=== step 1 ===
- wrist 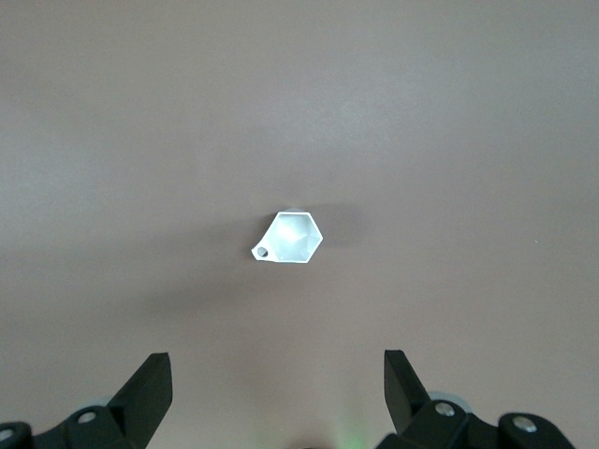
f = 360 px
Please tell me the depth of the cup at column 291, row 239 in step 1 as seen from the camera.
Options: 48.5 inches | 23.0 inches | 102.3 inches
23.0 inches
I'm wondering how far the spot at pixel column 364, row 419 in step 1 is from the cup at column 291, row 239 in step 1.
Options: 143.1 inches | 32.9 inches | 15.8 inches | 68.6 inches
15.8 inches
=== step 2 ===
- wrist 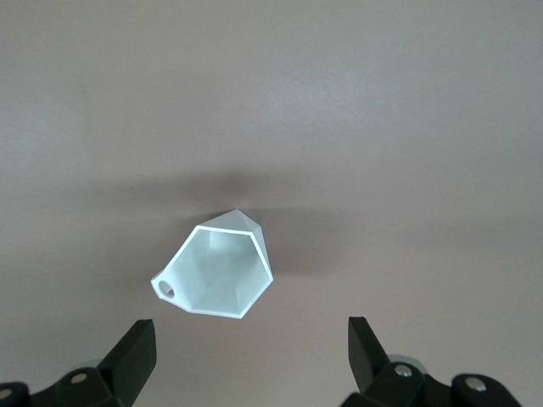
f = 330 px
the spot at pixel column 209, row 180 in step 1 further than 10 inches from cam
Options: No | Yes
Yes
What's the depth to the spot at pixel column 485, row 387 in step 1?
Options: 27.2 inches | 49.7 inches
27.2 inches
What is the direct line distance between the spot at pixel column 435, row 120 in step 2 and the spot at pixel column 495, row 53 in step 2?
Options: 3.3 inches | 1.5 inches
3.3 inches
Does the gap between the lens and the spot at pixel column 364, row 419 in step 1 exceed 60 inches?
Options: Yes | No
No
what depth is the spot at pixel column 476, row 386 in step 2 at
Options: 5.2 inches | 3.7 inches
3.7 inches
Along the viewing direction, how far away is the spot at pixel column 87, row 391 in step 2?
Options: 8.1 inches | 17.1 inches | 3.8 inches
3.8 inches
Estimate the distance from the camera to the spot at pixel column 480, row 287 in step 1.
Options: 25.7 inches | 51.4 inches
25.7 inches
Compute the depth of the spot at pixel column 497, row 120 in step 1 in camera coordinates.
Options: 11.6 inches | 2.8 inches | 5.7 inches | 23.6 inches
23.6 inches
